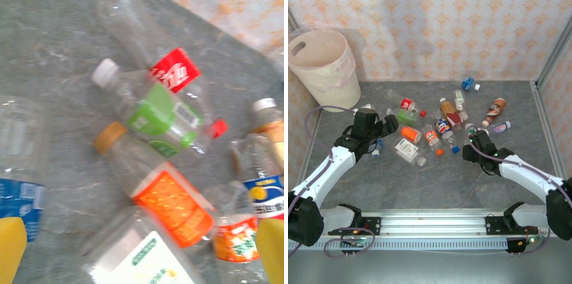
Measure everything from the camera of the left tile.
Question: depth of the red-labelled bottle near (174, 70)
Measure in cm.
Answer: 29.0 centimetres.

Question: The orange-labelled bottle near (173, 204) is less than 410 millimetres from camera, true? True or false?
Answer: True.

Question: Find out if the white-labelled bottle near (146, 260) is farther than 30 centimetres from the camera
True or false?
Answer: False.

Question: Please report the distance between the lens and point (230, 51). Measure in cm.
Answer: 45.4 centimetres.

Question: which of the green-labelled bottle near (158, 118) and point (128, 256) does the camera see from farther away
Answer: The green-labelled bottle near (158, 118).

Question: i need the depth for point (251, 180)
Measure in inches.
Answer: 12.4 inches.

